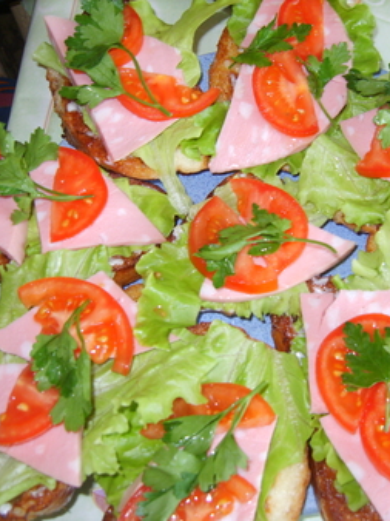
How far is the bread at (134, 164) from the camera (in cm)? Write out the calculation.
Opposite edges: (45, 77), (205, 168)
Actual size ≈ 11.1 cm
Size in the image = √((205 - 45)² + (168 - 77)²) = 184 px
Focal length ≈ 700 px
Depth = focal length · actual size / size in the image = 700 · 11.1 / 184 = 42.2 cm
